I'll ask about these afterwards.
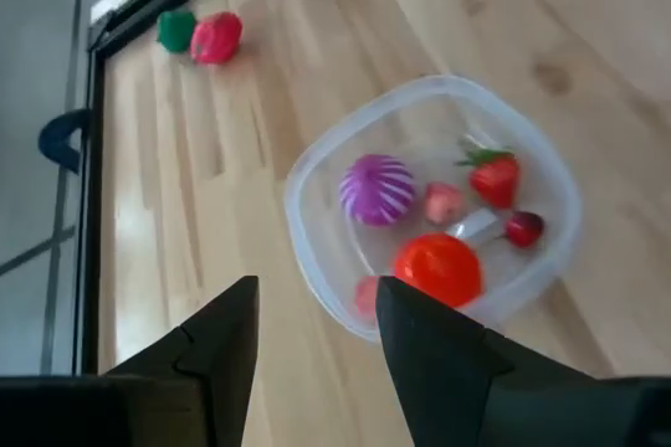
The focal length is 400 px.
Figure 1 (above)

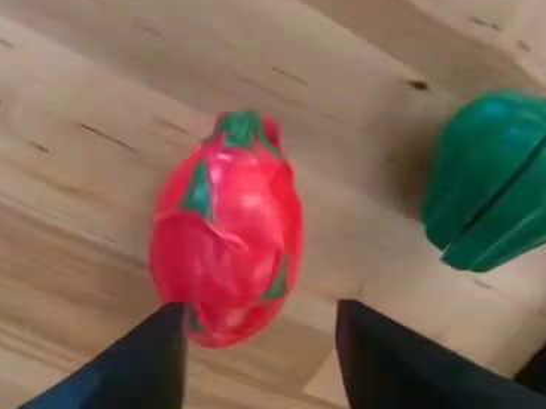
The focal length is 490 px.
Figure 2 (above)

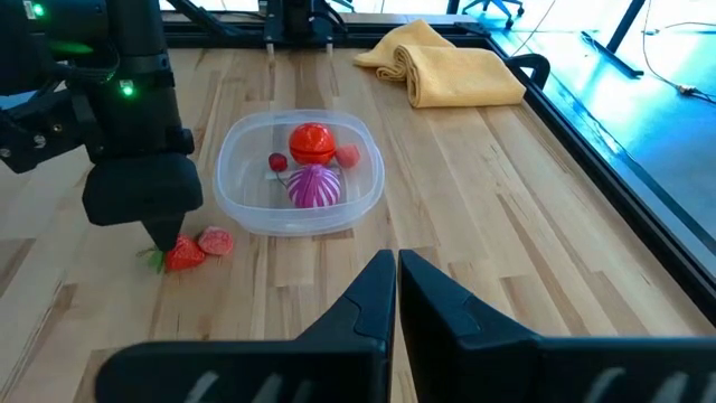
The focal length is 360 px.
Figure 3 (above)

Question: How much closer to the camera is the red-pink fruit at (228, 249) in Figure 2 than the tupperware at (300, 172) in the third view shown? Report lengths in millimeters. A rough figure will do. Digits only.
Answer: 278

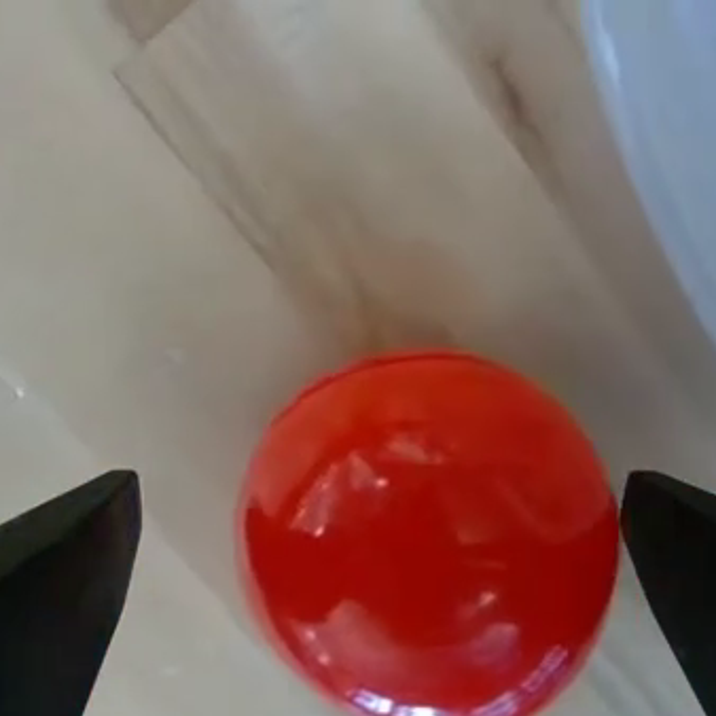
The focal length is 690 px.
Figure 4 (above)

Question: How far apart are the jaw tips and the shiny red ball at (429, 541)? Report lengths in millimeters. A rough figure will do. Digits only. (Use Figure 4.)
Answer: 20

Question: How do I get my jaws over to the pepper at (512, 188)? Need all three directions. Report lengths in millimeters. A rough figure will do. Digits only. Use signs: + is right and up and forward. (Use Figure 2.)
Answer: [+72, +21, +37]

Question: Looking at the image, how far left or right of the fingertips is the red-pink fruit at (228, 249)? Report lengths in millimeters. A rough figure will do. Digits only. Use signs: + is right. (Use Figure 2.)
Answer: -9

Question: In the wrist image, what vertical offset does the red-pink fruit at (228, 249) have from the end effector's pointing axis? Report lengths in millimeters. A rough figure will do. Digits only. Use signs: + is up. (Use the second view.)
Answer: +11

